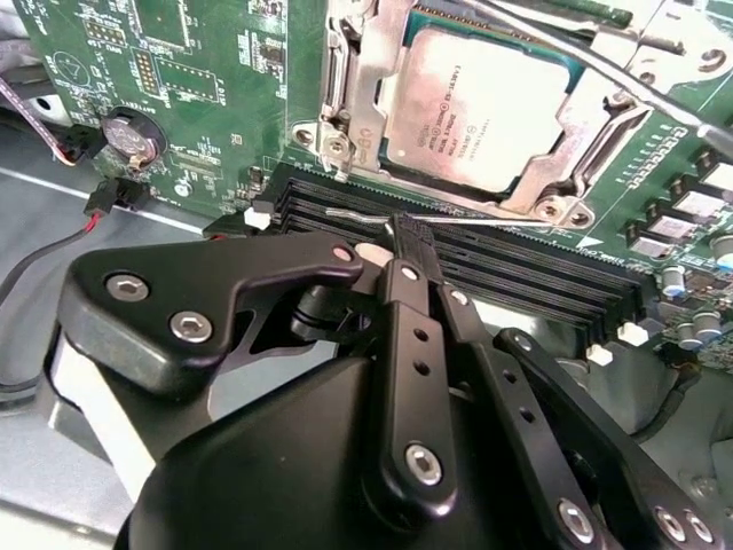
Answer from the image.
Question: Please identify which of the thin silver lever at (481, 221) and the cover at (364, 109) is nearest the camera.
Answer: The closer one is the cover.

